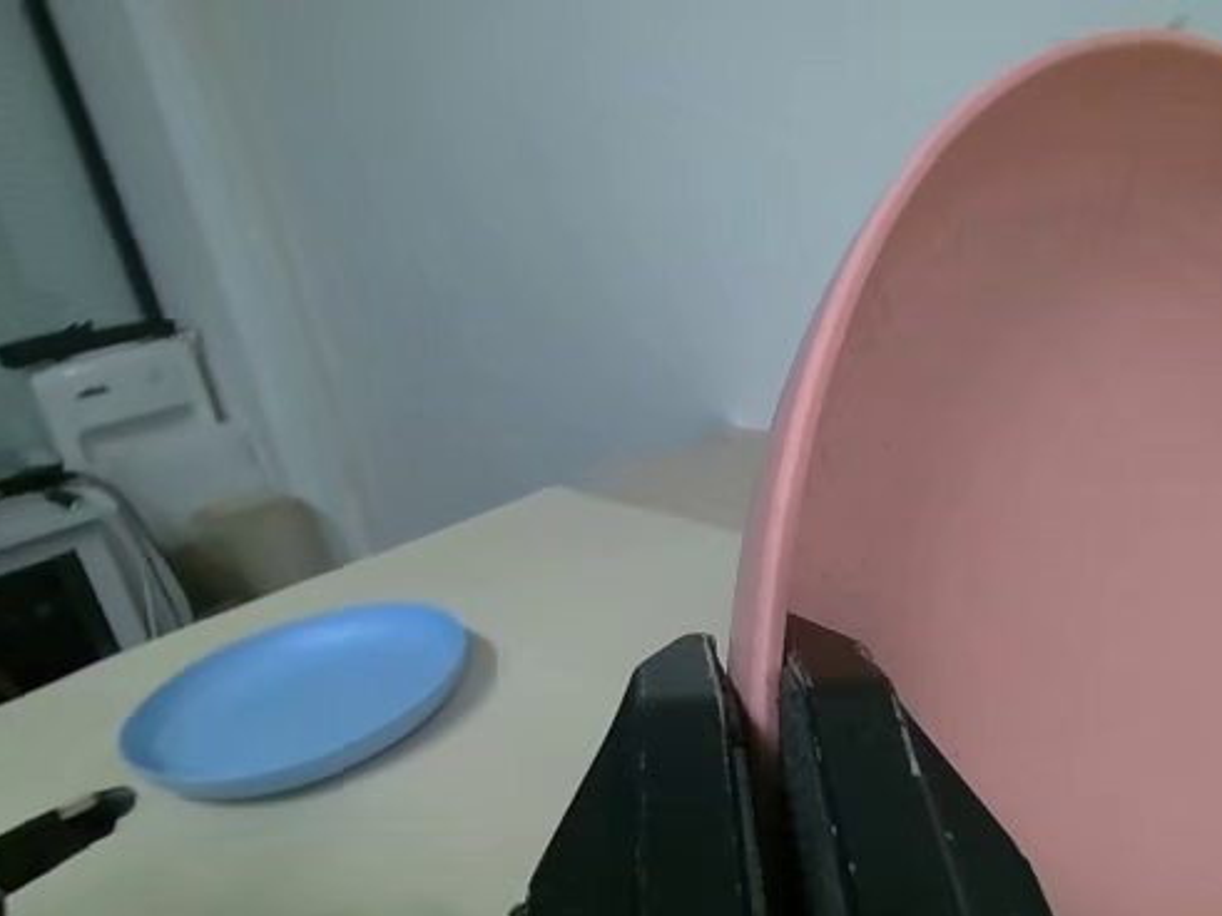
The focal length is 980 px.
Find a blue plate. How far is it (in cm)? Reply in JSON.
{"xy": [195, 740], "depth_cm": 55.1}
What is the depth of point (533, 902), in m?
0.064
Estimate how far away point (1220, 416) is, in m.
0.155
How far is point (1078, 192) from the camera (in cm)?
12.7
